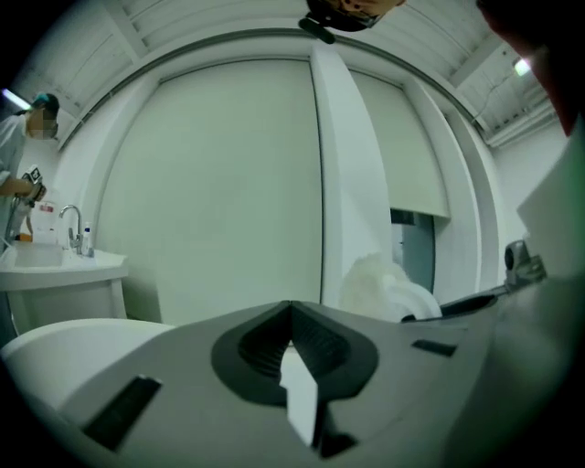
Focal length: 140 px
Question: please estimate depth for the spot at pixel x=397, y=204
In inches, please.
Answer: 28.8

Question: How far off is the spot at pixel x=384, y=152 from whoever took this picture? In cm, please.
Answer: 76.9

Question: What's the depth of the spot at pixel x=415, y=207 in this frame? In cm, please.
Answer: 64.9

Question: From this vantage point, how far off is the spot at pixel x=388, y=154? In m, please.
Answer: 0.765

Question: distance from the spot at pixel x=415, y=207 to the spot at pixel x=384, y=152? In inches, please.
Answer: 17.5

